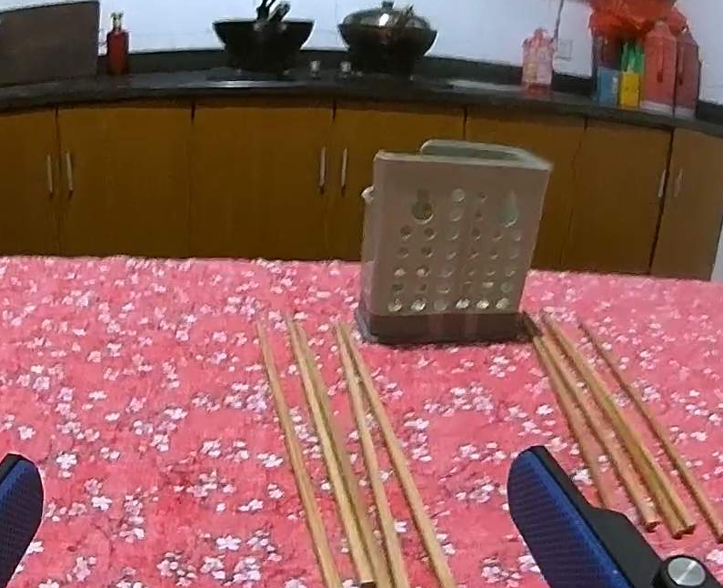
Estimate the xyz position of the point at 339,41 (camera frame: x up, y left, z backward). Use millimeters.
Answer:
(917, 57, -1904)

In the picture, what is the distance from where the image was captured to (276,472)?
0.934 feet

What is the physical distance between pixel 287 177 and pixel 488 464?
1306 millimetres

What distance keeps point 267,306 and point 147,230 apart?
1.16 metres

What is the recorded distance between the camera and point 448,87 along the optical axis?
1588mm

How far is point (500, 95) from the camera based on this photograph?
5.161 ft

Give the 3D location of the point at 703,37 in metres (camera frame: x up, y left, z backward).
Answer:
(1.034, -1.464, -1.839)

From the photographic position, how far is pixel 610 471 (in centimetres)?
30.6

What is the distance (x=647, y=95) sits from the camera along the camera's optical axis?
1879 mm

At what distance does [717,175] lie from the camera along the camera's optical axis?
5.878 ft

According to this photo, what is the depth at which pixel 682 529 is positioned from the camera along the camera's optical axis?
9.97 inches

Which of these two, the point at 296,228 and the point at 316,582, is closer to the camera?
the point at 316,582

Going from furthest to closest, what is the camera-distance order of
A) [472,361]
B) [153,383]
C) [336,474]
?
[472,361] > [153,383] > [336,474]

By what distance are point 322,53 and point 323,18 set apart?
13.2 cm

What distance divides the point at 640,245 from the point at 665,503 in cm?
179.2

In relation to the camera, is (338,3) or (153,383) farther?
(338,3)

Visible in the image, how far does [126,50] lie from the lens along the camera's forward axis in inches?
68.12
